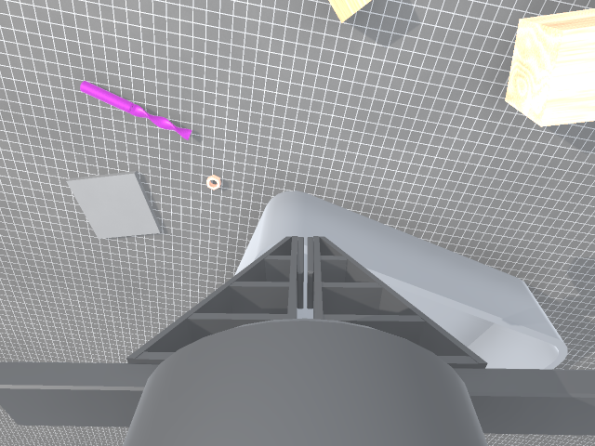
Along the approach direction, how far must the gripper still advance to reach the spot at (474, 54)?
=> Roughly 16.1 cm.
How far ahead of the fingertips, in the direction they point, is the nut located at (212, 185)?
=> Roughly 16.1 cm.
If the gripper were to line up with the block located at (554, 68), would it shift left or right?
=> Right.
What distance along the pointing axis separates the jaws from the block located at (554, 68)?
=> Roughly 11.3 cm.
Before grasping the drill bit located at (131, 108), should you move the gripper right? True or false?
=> False.
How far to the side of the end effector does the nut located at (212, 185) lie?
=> Left 7.3 cm.
